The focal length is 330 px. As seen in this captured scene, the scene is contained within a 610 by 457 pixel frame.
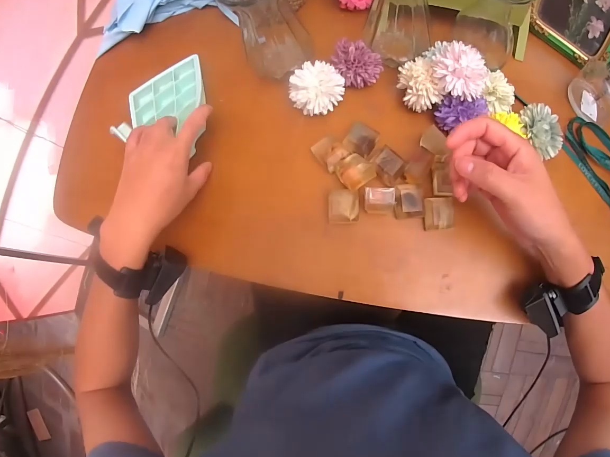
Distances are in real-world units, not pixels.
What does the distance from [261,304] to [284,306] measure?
0.137 ft

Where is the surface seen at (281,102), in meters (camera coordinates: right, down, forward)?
(-0.027, -0.157, 0.384)

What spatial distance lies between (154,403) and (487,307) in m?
1.43

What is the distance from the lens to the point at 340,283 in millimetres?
342

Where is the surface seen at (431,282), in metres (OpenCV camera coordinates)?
(0.135, 0.057, 0.327)

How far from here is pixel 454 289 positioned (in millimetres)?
324

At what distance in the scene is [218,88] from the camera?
0.41 metres

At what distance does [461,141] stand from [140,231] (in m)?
0.30

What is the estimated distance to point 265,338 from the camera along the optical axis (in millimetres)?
574

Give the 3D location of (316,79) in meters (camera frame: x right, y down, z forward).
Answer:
(0.015, -0.166, 0.339)

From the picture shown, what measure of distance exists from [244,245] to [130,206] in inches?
5.29

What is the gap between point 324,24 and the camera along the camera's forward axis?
0.40m

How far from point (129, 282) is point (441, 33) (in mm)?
454

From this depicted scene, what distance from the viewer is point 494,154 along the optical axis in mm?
247

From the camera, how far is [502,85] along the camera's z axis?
30.4 centimetres

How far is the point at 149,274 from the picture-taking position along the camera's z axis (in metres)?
0.32

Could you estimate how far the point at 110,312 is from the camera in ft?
0.93

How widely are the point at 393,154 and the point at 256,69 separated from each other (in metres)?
0.21
